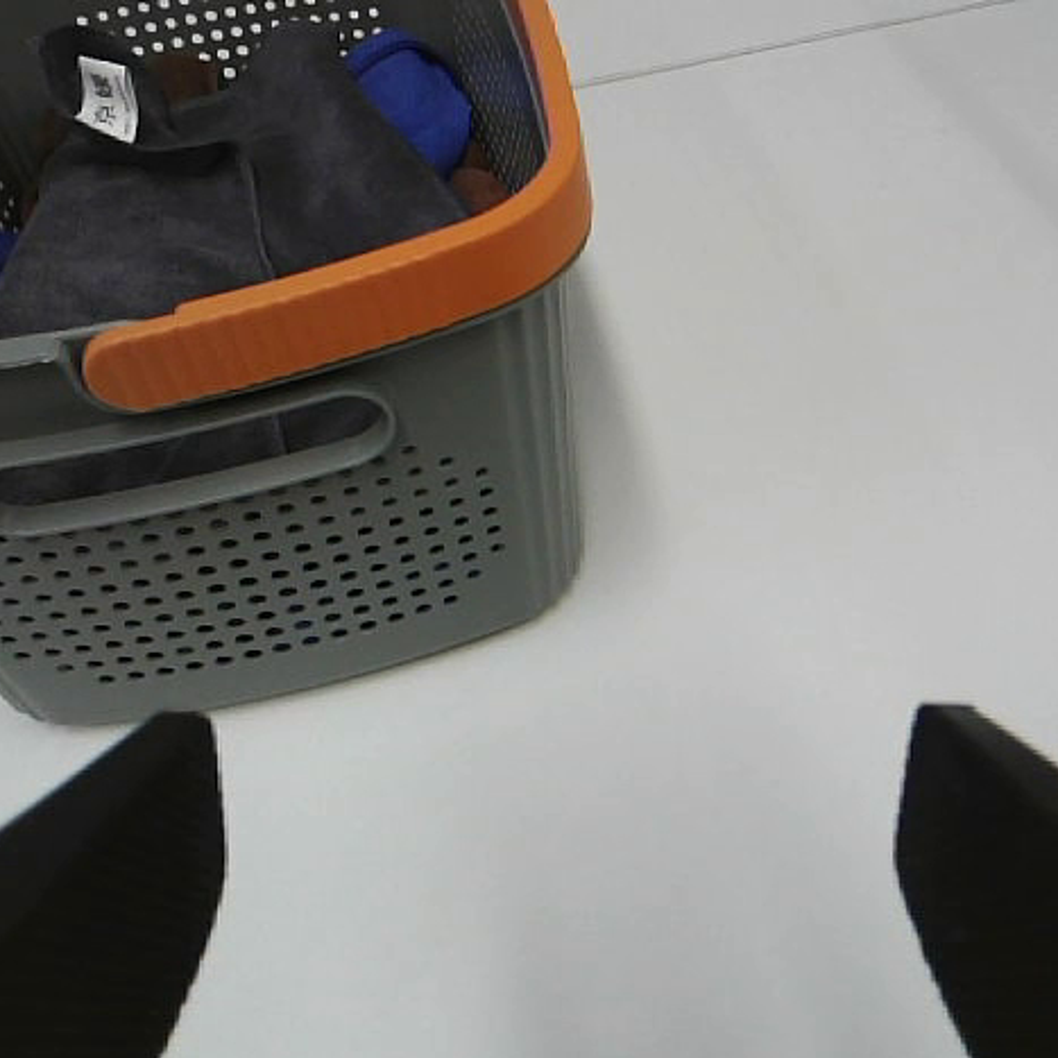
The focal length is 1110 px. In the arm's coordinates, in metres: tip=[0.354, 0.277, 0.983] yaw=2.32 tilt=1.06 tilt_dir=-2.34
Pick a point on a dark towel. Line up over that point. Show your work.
Dark towel: at (200, 193)
Spot straight below the gripper: below the image
Offset right in the image ~ -0.169 m
Offset up in the image ~ 0.367 m
Image right, in the arm's axes = (cos(yaw), sin(yaw)) = (cos(2.32), sin(2.32)) = (-0.681, 0.732)
Image up, in the arm's axes = (-sin(yaw), cos(yaw)) = (-0.732, -0.681)
Move = offset right * image right + offset up * image up = -0.169 * (-0.681, 0.732) + 0.367 * (-0.732, -0.681) = (-0.154, -0.374) m
Goal = tip + move = (0.354, 0.277) + (-0.154, -0.374) = (0.200, -0.097) m
Distance to move = sqrt((-0.154)**2 + (-0.374)**2) = 0.404 m
Already lined up (within 0.02 m)? 0.404 >= 0.02, so no
